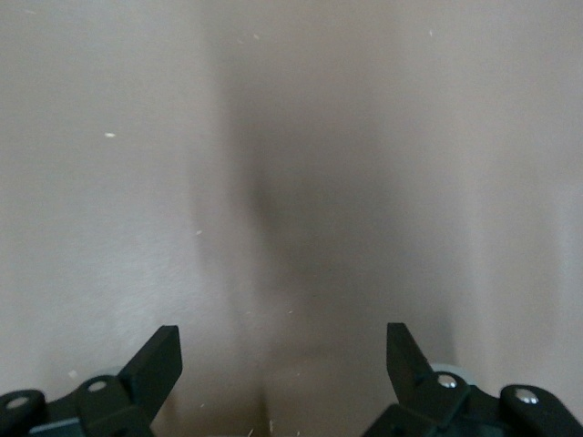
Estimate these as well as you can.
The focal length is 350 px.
Is the point at (155, 92) at less than 0.49 m from the camera? Return a boolean.
true

Is the point at (486, 147) at less than 0.2 m from the camera? Return a boolean.
false

Is the point at (88, 363) at less than 0.5 m from the camera? Return a boolean.
true

Is the point at (40, 37) at less than 0.5 m from the camera? Return a boolean.
true

